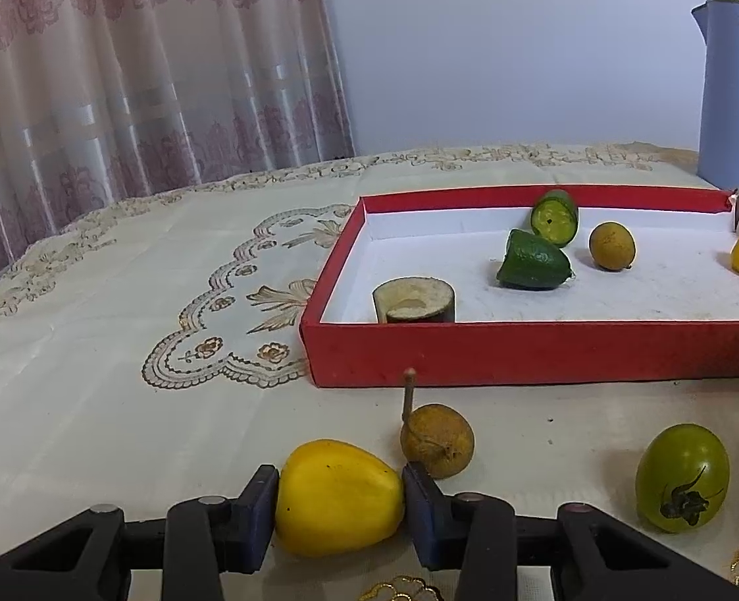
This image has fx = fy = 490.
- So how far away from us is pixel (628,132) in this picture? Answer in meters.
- 1.078 metres
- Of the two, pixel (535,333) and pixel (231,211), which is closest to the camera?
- pixel (535,333)
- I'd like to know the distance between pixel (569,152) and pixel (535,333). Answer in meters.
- 0.503 metres
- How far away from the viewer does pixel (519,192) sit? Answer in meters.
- 0.349 metres
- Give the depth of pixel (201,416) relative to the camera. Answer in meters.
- 0.217 metres
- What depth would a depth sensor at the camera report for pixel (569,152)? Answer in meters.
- 0.598 metres
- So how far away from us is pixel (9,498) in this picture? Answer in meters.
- 0.171 metres
